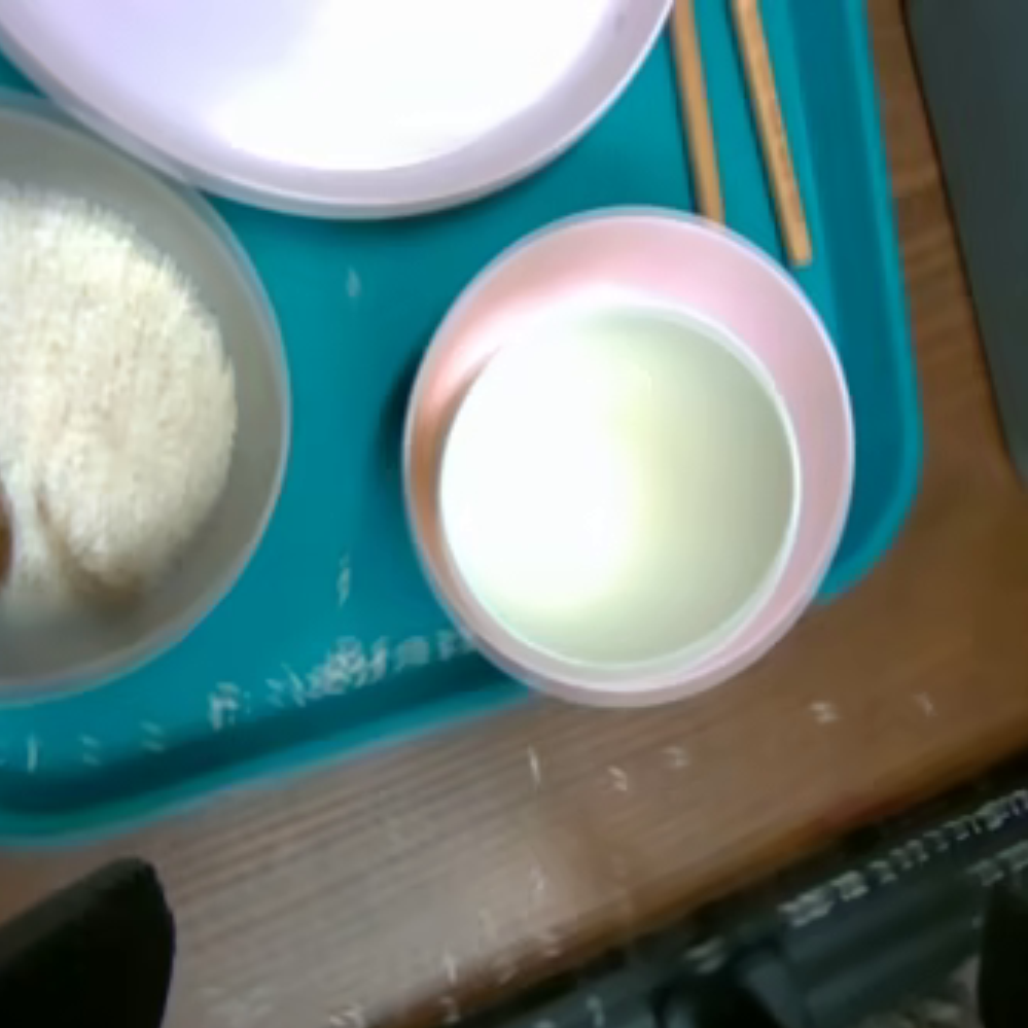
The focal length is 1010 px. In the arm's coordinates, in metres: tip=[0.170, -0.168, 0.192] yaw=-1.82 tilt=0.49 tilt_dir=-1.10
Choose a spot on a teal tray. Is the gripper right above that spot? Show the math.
Teal tray: at (325, 665)
Spot straight below the gripper: (313, 590)
Gap right in the image ≈ 0.003 m
Gap up in the image ≈ -0.021 m
Image right, in the arm's axes = (cos(yaw), sin(yaw)) = (cos(-1.82), sin(-1.82)) = (-0.247, -0.969)
Image up, in the arm's axes = (-sin(yaw), cos(yaw)) = (0.969, -0.247)
Move = gap right × image right + gap up × image up = 0.003 × (-0.247, -0.969) + (-0.021) × (0.969, -0.247) = (-0.021, 0.002) m
Goal = tip + move = (0.170, -0.168) + (-0.021, 0.002) = (0.149, -0.166) m
Length of the move = √((-0.021)² + 0.002²) = 0.021 m
Lined up (within 0.02 m)? 0.021 ≥ 0.02, so no
